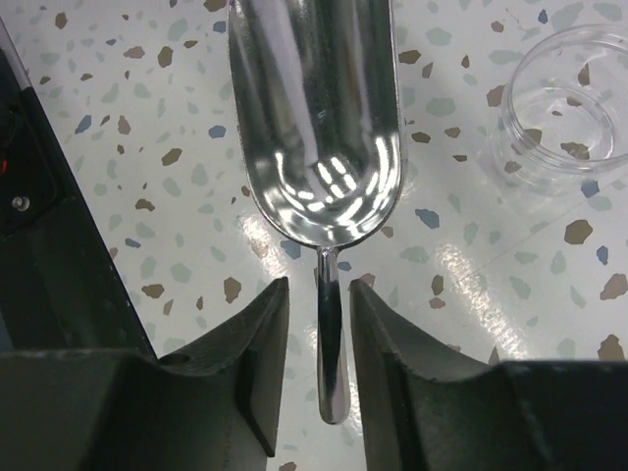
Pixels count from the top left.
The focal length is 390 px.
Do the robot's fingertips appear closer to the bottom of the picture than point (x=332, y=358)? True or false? false
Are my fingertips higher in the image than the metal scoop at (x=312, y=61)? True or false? false
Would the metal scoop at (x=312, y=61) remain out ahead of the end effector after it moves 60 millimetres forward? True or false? false
